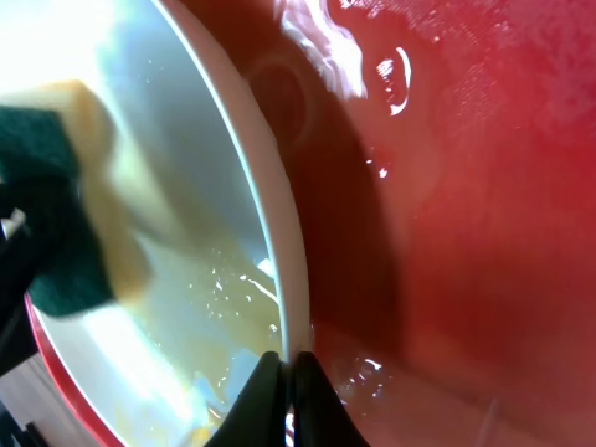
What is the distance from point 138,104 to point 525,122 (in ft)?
0.352

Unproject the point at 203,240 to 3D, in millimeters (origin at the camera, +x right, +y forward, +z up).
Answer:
(-30, 126, -5)

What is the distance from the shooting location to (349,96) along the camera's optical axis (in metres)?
0.087

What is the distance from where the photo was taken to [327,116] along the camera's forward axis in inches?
3.60

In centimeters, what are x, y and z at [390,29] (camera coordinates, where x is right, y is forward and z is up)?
(1.8, 7.8, 3.8)

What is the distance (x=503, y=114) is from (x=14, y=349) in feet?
1.043

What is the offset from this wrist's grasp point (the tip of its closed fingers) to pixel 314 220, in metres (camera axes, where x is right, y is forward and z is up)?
(0.007, 0.007, 0.035)

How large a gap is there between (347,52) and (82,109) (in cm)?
10.5

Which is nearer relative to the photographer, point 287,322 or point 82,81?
point 287,322

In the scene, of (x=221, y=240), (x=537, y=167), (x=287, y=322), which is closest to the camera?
(x=537, y=167)

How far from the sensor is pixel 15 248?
5.53 inches

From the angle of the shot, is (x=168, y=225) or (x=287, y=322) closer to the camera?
(x=287, y=322)

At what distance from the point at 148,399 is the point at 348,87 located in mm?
152

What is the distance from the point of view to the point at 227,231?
0.117 metres

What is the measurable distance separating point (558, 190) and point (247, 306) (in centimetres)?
8.4

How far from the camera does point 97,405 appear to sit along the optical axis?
0.586 feet

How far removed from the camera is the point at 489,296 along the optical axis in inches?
3.15

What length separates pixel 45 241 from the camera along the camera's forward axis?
14.5cm

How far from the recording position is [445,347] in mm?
89

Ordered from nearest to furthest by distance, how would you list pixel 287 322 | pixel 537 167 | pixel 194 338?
pixel 537 167 < pixel 287 322 < pixel 194 338

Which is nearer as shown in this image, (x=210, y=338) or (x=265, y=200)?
(x=265, y=200)

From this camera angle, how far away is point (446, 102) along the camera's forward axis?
2.96 inches

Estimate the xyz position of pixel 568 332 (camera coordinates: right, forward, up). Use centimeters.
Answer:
(4.9, 7.3, -2.0)

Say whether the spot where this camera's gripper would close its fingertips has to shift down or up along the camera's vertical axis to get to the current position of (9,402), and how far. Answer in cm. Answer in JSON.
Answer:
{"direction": "down", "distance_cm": 17.1}

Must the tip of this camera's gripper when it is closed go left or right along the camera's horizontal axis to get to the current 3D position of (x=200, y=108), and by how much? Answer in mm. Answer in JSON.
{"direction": "left", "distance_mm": 24}

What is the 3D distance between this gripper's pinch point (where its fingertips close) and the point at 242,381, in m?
0.043

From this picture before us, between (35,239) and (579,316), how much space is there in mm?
162
